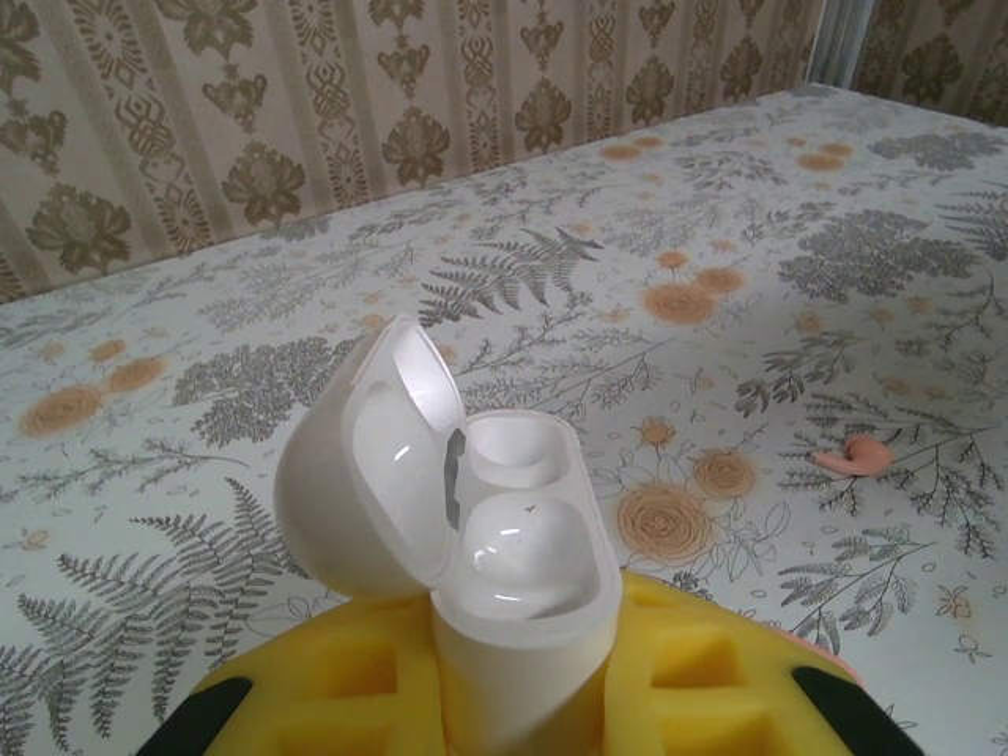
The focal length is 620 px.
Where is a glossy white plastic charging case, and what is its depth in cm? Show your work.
Pixel: (407, 496)
Edge pixels: (334, 375), (589, 679)
Apparent size = √((589 − 334)² + (679 − 375)²) = 397 px
True size ≈ 4.6 cm
Distance = focal length × true size ÷ apparent size = 620 × 4.6 ÷ 397 = 7.2 cm
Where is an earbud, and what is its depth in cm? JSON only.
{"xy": [870, 457], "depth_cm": 27.4}
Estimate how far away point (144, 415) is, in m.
0.334
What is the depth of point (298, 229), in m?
0.501
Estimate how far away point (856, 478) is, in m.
0.277
